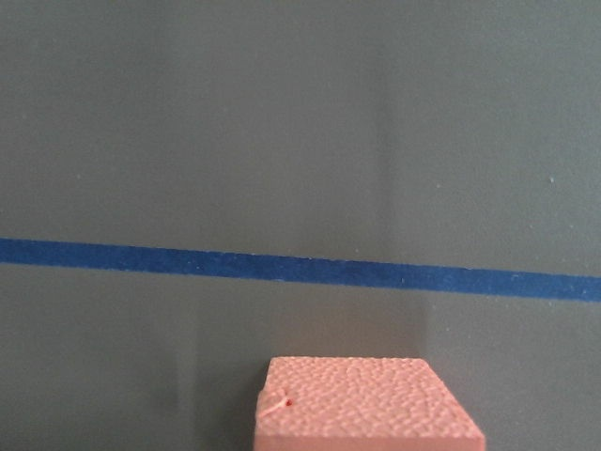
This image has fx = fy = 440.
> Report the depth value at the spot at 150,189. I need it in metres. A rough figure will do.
0.17 m
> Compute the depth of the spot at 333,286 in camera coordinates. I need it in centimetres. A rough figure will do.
17 cm
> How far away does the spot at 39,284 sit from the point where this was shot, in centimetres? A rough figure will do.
17 cm
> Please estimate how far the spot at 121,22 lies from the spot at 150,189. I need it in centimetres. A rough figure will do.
7 cm
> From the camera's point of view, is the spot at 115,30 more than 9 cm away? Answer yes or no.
yes
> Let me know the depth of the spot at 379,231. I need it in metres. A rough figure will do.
0.17 m
